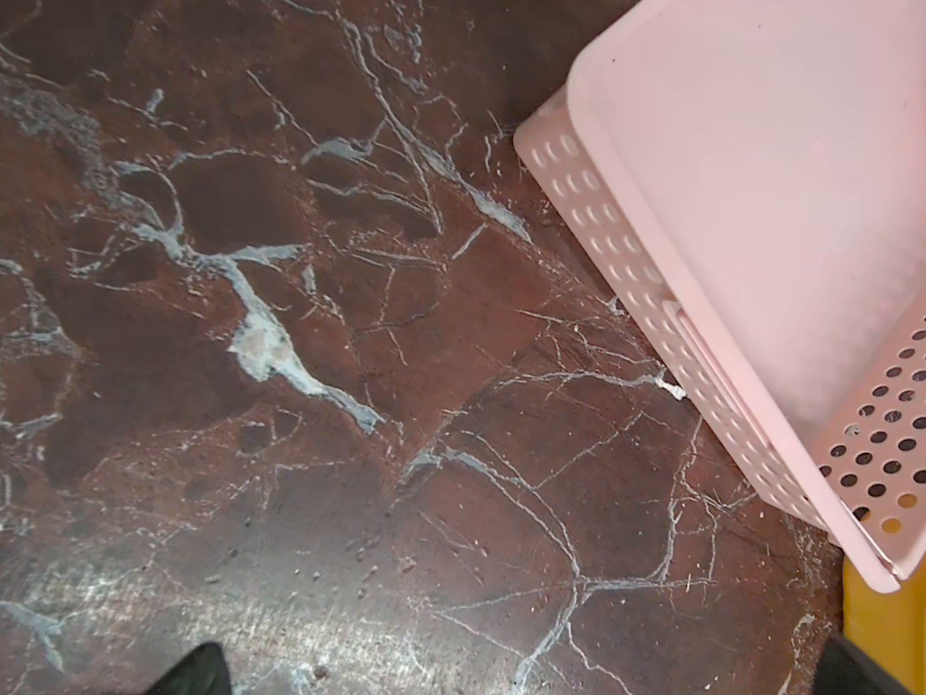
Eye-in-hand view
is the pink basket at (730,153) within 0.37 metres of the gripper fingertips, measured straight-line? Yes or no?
Yes.
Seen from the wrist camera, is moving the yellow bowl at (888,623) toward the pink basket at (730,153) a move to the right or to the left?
Left.
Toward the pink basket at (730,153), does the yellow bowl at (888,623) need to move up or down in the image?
Up.
